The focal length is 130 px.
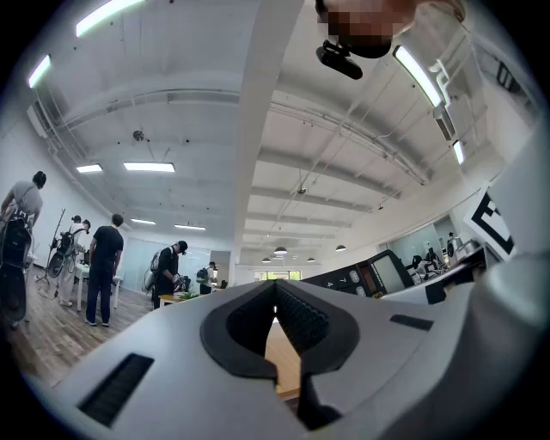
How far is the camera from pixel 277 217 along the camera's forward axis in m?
5.780

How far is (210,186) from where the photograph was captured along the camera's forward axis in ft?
12.704

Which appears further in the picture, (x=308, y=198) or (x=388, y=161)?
(x=308, y=198)

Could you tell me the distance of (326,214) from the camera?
227.13 inches

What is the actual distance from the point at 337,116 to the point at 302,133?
0.798 meters

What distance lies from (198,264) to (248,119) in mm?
6554

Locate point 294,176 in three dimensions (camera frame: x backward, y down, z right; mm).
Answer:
(-3735, -1244, 587)

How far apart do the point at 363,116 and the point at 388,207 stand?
17.939ft

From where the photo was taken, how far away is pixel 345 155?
9.675ft

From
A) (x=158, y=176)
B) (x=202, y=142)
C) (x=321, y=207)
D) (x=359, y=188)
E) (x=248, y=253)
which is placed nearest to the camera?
(x=202, y=142)

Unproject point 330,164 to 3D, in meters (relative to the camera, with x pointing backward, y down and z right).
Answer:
(-3.243, -1.472, 1.523)

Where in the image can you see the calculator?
(376,276)

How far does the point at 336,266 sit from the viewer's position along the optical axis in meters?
6.634

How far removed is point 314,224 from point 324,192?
85.96 inches

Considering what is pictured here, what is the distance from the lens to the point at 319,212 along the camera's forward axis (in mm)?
5621

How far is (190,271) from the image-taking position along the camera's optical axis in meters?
5.217

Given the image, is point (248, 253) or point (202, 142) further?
point (248, 253)

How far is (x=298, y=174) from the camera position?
3.679 metres
